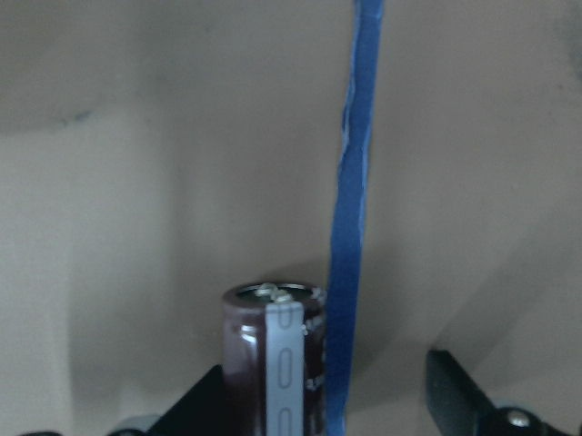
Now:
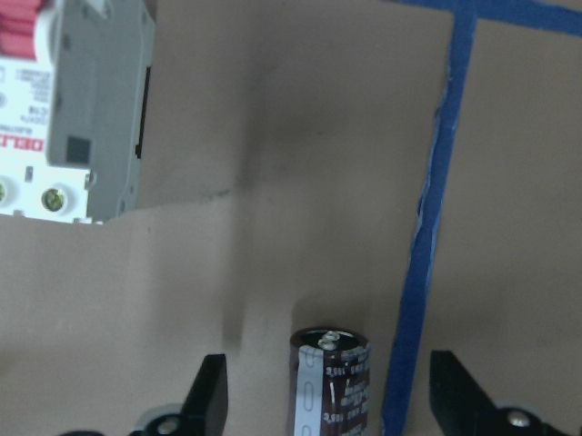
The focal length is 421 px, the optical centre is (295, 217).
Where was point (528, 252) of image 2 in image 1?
[480, 168]
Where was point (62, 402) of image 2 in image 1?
out of view
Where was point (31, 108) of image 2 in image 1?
out of view
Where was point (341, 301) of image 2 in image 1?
[255, 247]
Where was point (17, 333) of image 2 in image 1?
out of view
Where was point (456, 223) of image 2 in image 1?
[392, 138]
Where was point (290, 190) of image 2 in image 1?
[174, 106]
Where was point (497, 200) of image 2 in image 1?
[439, 105]
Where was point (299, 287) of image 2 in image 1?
[199, 234]
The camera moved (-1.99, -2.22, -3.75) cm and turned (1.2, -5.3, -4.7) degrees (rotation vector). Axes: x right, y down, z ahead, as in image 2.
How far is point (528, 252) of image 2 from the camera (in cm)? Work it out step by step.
Match in image 1: (480, 168)
Lens distortion: small
Corrected for the turn = (480, 168) rotated by (-1.2, 5.3, 4.7) degrees = (531, 192)
Parallax in y = 192 − 252 = -60 px
Pixels from centre = 192 − 217 = -25 px
Depth = (focal length × move down − pixels from centre × move ahead) / parallax = (421 × (-2.22) − (-25) × (-3.75)) / (-60) = (-934.62 − 93.75) / (-60) = -1028.37 / (-60) = 17.1 cm
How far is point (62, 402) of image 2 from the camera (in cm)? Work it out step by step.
Match in image 1: out of view, so can't triangulate
Depth by eye ≈ 17.1 cm
